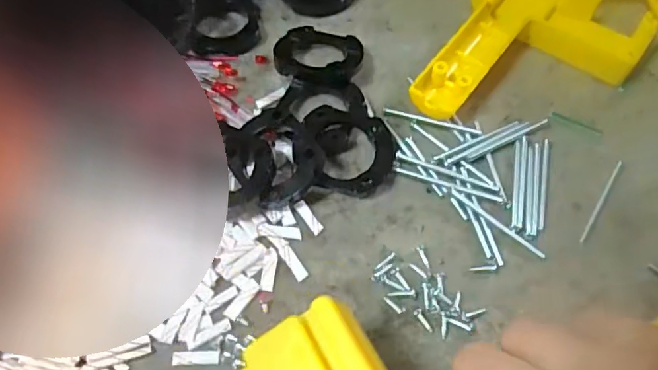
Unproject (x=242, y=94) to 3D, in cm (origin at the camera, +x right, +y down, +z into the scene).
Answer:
(-5.8, -6.0, 34.4)

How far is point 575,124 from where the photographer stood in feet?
1.081

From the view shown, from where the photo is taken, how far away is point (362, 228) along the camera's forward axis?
294 millimetres

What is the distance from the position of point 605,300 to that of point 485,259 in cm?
6.4

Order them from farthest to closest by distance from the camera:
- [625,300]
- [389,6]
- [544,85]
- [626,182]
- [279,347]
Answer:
[389,6]
[544,85]
[626,182]
[625,300]
[279,347]

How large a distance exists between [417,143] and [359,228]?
0.222ft

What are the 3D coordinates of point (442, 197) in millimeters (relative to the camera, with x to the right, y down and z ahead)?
(66, 8, 302)

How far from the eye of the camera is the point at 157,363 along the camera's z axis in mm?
256

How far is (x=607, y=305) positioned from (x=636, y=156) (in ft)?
0.332

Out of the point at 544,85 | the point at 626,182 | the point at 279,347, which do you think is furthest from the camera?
the point at 544,85

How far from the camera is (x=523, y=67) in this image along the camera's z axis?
1.168 feet

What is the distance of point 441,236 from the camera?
291mm

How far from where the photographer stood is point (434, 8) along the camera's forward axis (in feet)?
1.281

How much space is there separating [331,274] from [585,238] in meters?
0.143

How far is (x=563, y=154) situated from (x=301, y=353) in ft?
0.694

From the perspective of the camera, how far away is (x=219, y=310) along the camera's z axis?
0.880 ft

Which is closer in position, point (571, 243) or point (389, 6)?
point (571, 243)

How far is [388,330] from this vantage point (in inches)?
10.41

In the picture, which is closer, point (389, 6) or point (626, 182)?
point (626, 182)

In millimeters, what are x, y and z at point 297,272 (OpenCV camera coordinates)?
(-17, 47, 278)

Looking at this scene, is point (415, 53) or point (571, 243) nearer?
point (571, 243)

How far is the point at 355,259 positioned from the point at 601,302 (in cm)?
13.1

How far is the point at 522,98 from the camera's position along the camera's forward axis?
1.115 feet
